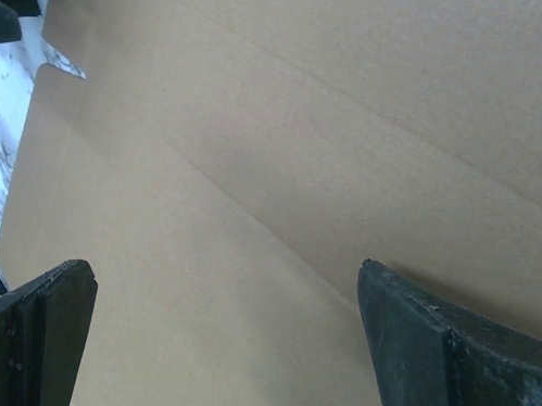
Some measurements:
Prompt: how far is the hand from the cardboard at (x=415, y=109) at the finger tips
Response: 7.7 cm

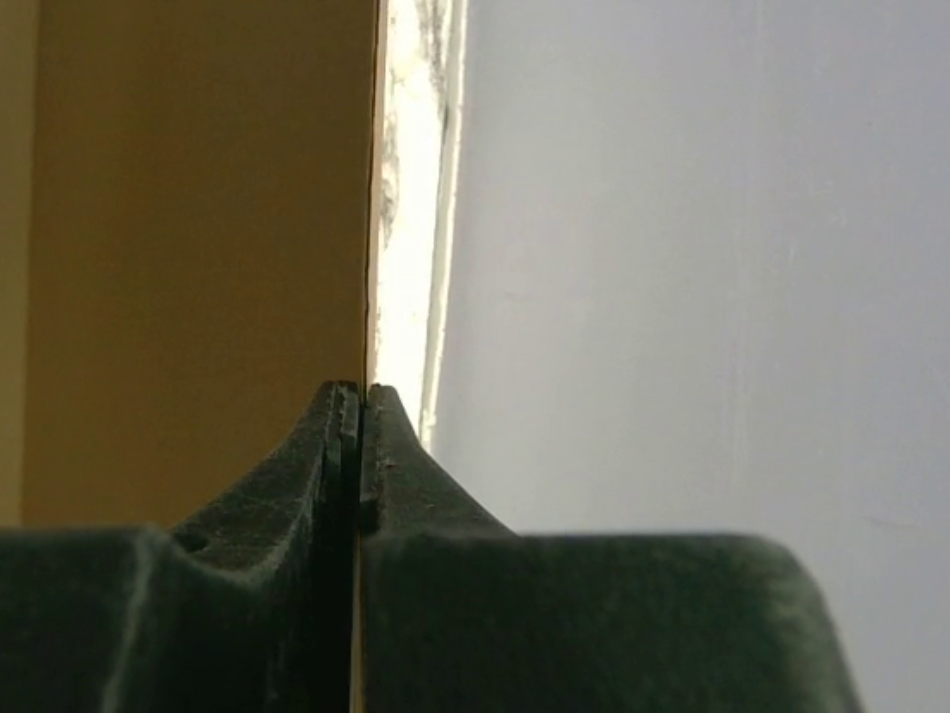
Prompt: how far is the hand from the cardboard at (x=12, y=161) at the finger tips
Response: 20.0 cm

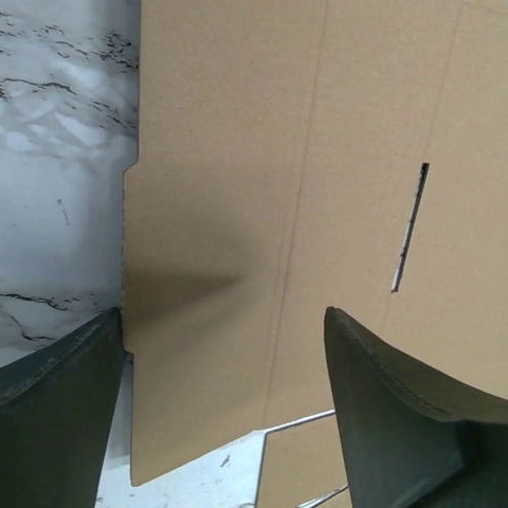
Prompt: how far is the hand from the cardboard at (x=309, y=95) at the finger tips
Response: 7.9 cm

